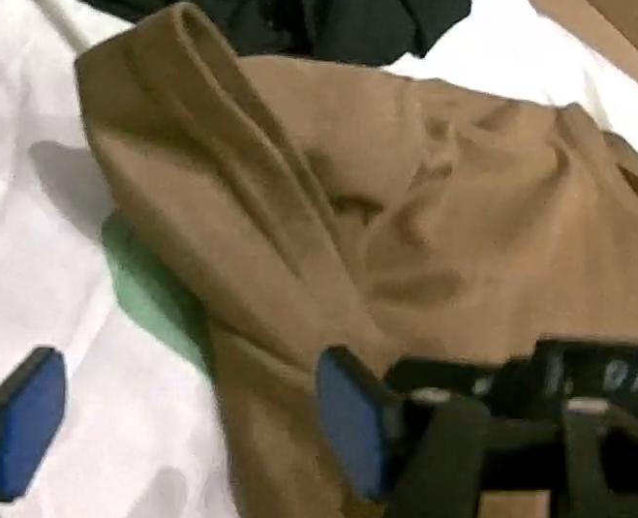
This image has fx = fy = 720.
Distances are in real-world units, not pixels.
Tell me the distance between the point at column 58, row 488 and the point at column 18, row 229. About 0.093 m apart.
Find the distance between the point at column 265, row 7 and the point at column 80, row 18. I get 0.087 m.
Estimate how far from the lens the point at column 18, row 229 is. Maybe 0.242 m.
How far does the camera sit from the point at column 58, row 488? Somewhere near 0.220 m.
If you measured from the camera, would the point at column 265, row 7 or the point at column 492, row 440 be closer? Should be the point at column 492, row 440.
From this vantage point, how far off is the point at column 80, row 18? That's 0.285 m.
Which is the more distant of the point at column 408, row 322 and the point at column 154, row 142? My answer is the point at column 408, row 322.
